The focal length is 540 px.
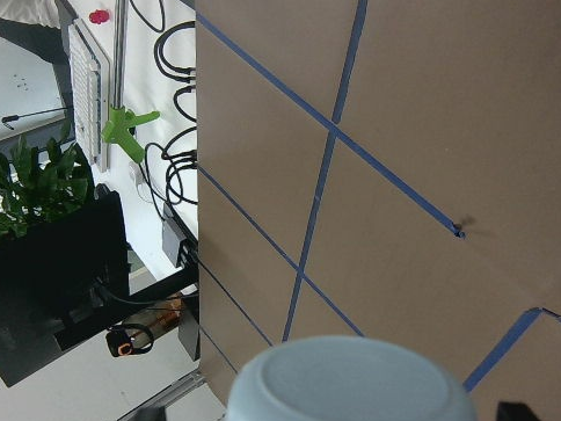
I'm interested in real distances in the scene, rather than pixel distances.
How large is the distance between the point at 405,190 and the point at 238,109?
0.254 meters

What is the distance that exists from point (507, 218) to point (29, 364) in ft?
3.565

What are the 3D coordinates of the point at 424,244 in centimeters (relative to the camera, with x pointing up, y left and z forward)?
(-3.1, -13.2, 49.0)

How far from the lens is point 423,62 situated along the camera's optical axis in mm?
407

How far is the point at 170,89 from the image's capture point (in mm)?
946

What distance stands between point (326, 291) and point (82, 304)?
663mm

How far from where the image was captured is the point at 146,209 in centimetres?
133.0

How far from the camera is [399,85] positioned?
17.15 inches

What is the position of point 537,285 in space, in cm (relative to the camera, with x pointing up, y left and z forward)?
(-5.8, -19.8, 41.1)

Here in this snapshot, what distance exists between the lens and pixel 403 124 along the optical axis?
0.449 m

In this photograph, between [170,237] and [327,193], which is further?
[170,237]

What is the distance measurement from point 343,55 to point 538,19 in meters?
0.177

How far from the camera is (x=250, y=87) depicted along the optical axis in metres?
0.607

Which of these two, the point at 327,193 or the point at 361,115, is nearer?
the point at 361,115

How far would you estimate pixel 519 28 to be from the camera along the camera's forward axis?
33.9 cm

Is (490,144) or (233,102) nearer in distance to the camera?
(490,144)

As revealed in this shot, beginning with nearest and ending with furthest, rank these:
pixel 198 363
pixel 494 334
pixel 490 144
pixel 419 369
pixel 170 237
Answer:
1. pixel 419 369
2. pixel 490 144
3. pixel 494 334
4. pixel 170 237
5. pixel 198 363

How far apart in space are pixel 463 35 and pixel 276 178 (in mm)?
316

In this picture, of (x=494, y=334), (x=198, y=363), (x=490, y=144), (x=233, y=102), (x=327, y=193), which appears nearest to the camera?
(x=490, y=144)

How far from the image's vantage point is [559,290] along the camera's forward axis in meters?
0.396

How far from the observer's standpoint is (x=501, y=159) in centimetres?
38.9

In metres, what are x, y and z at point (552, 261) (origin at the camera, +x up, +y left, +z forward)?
(-0.037, -0.199, 0.391)

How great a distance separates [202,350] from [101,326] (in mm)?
236
